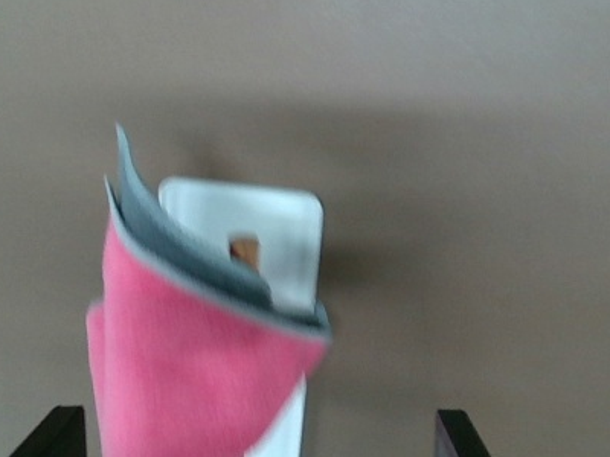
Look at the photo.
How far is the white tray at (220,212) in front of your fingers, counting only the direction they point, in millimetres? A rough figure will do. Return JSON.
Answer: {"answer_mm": 222}
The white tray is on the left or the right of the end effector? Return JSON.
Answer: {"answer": "left"}
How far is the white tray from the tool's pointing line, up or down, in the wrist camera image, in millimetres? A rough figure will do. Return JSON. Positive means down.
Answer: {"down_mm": -33}
